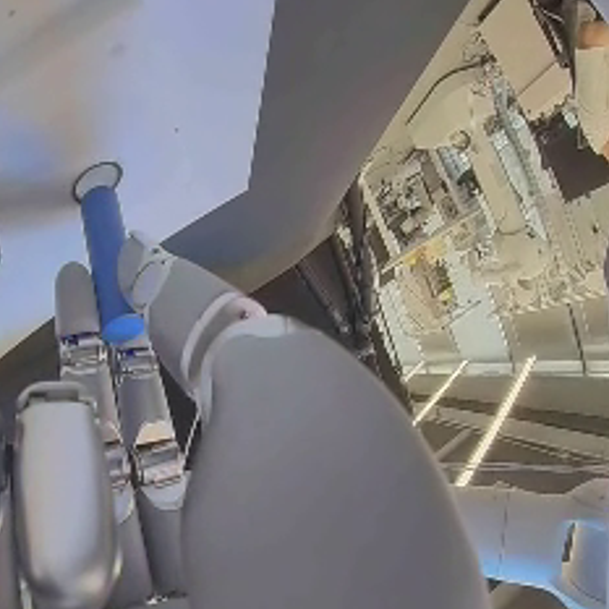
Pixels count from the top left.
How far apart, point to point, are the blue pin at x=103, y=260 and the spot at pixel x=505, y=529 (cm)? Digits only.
47.5
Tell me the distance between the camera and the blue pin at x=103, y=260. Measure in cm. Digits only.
11.7
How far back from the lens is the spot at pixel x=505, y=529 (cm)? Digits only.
37.4
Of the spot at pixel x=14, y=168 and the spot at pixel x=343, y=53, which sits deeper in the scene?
spot at pixel x=343, y=53
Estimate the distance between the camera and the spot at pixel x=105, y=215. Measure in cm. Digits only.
12.1
